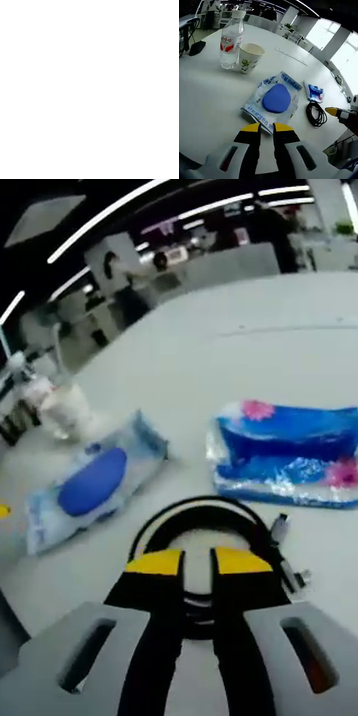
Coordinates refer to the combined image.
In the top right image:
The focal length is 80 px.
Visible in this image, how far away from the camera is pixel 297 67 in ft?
1.408

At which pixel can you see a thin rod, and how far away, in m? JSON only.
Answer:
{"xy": [291, 56], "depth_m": 0.507}

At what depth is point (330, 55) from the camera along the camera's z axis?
6.692 feet

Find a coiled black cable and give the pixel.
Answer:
(316, 113)

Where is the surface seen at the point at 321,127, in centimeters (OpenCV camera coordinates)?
(21.7, 15.7, 24.2)

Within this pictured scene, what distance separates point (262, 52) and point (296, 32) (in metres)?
3.432

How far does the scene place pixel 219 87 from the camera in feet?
0.574

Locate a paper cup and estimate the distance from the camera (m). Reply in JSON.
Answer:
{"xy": [249, 58], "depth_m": 0.185}

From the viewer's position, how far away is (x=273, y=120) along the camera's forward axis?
0.606 feet

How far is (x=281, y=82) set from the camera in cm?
27.2

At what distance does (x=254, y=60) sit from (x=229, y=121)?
161 millimetres

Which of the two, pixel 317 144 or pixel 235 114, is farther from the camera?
pixel 317 144

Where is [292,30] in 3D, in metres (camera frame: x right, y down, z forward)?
(1.065, -2.554, 2.622)

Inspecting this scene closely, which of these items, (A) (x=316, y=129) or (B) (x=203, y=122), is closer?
(B) (x=203, y=122)

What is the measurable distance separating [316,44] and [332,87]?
340.3cm

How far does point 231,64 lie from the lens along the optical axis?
0.687 ft

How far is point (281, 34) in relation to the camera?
2616 millimetres

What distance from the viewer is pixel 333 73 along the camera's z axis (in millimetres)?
1876

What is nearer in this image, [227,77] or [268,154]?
[268,154]

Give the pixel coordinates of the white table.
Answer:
(194, 93)

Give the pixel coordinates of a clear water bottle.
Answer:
(232,41)

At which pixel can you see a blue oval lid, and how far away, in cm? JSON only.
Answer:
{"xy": [276, 97], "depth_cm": 22.1}

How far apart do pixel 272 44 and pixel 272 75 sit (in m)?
0.339
